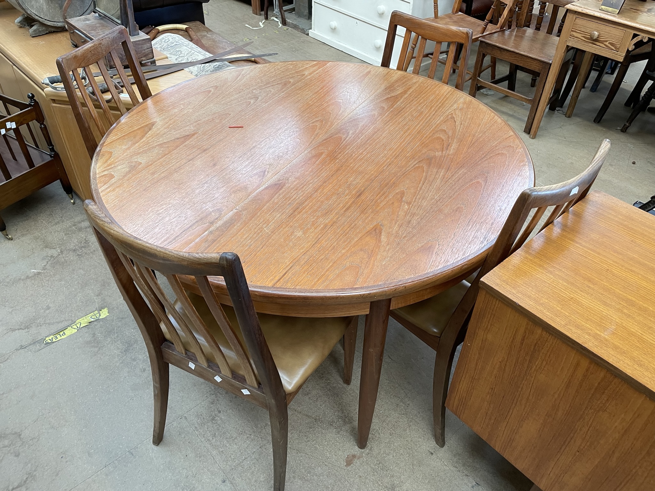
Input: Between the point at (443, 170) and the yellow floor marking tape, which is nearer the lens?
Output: Pretty sure it's the point at (443, 170).
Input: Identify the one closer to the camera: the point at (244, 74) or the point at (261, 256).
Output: Pretty sure it's the point at (261, 256).
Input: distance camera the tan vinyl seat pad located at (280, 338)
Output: About 164 cm.
